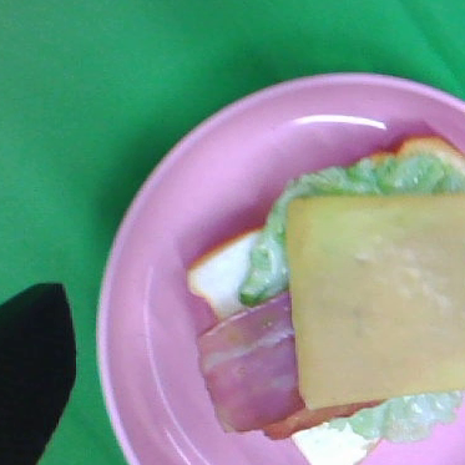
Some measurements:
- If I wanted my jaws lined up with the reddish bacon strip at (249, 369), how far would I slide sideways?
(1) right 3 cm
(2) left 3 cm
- (2)
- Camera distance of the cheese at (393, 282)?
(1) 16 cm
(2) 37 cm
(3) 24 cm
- (3)
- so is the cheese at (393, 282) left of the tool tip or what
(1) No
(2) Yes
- (1)
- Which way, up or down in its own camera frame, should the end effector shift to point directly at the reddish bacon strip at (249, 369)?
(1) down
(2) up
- (1)
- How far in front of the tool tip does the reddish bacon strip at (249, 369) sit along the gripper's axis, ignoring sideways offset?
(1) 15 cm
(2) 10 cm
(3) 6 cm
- (2)
